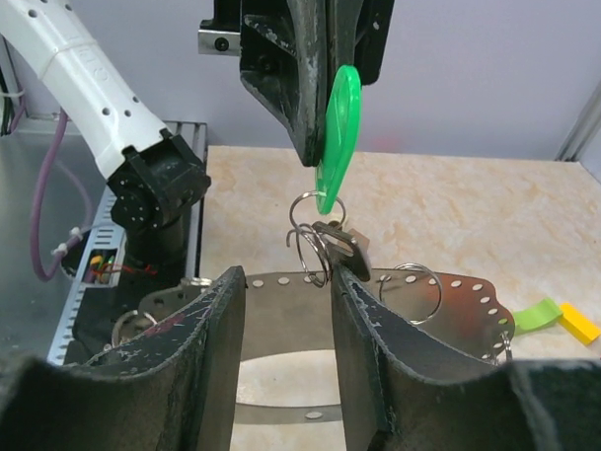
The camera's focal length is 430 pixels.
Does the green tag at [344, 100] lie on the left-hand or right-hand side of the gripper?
Right.
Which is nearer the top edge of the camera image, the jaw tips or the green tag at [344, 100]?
The green tag at [344, 100].
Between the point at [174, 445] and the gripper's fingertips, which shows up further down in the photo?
The point at [174, 445].
